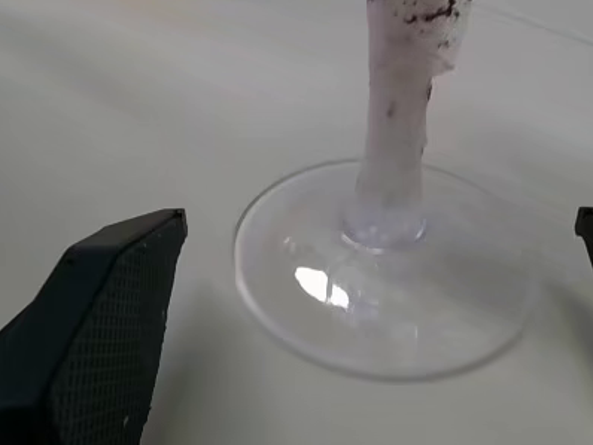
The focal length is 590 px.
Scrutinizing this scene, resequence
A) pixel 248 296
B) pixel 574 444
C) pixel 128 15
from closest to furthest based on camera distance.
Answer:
pixel 574 444 → pixel 248 296 → pixel 128 15

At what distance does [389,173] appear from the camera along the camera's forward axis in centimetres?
11.9

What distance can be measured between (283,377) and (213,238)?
0.040m

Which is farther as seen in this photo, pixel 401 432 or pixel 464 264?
pixel 464 264

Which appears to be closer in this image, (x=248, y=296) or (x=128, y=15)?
(x=248, y=296)

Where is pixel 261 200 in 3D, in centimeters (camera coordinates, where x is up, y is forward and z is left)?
(0.6, 14.6, 0.8)

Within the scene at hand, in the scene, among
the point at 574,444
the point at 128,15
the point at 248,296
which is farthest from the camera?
the point at 128,15

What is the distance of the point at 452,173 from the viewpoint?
152 millimetres

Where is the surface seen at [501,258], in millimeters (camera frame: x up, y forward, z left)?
(-8, 128, -45)

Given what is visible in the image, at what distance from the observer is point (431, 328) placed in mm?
115

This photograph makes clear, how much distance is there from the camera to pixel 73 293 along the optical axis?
0.068 m

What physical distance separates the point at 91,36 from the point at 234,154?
10.3cm

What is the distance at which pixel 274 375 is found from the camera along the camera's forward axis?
4.21 inches

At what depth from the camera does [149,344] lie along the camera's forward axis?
0.083 metres

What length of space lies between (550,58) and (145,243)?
0.183 metres

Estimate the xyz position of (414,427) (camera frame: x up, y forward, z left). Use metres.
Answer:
(-0.034, 0.099, -0.020)

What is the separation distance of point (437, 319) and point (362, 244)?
0.081 feet

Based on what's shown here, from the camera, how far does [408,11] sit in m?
0.094

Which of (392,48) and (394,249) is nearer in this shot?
(392,48)

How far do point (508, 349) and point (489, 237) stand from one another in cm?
3.1

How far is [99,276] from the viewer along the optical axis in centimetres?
7.1

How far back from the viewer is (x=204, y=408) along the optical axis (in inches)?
3.98

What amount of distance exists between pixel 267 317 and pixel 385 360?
0.080ft
